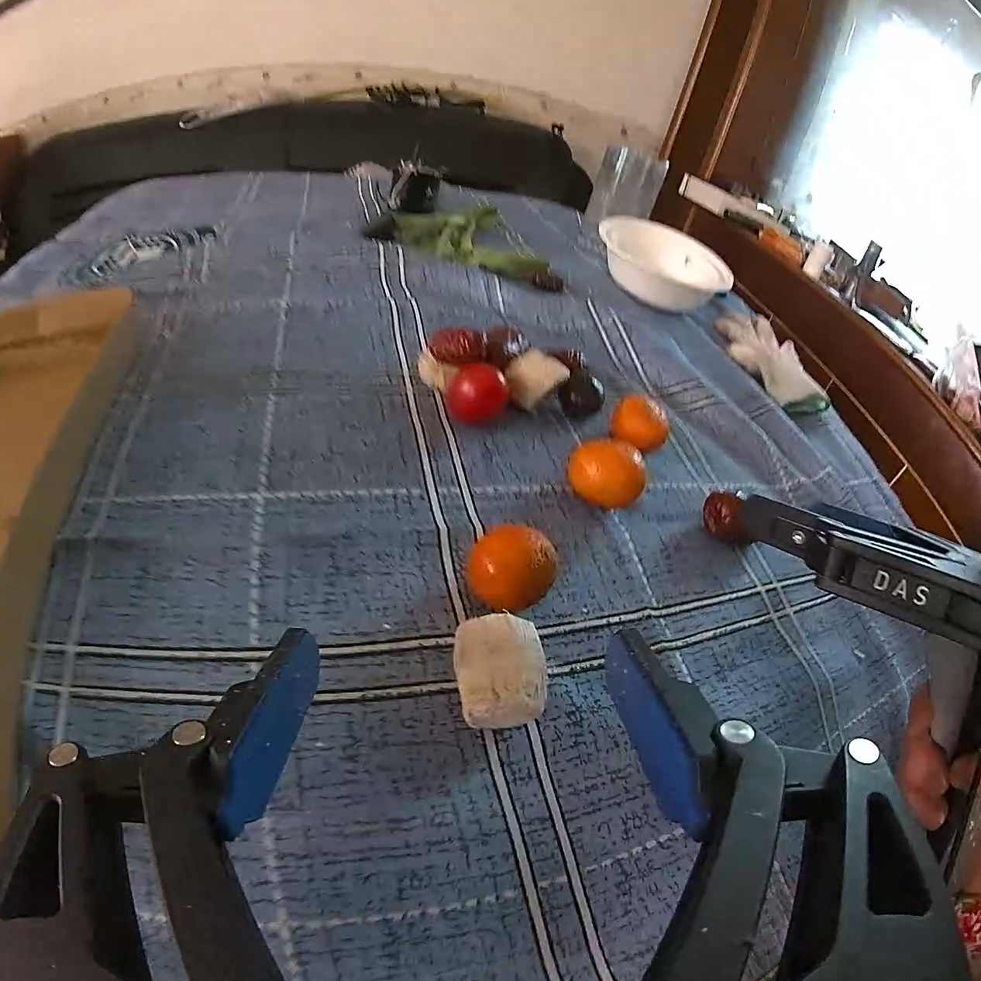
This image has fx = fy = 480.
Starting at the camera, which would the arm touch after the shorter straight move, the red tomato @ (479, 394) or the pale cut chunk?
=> the pale cut chunk
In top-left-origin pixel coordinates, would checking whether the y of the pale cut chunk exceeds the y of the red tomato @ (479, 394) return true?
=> yes
